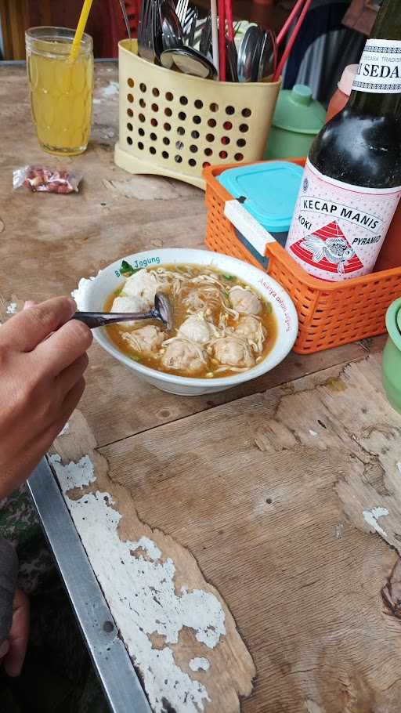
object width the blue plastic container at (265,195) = 0.082m.
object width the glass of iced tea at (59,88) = 0.072m.
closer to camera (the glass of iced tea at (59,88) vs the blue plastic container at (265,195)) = The blue plastic container.
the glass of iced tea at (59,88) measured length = 0.145m.
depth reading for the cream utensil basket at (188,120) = 0.719m.
